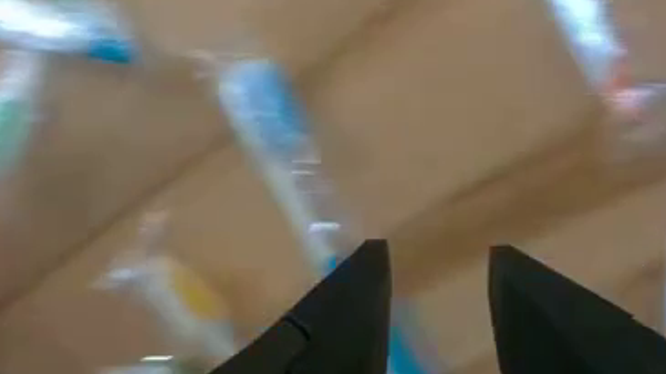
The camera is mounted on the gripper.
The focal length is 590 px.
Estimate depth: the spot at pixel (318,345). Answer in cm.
Around 6.8 cm.
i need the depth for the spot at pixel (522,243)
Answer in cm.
Around 17.5 cm.
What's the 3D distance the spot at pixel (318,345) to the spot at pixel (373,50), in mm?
Around 135 mm.
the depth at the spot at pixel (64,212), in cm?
Around 22.9 cm.
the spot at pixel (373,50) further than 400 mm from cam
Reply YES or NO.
NO.
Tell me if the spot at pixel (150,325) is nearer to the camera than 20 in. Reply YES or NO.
YES.
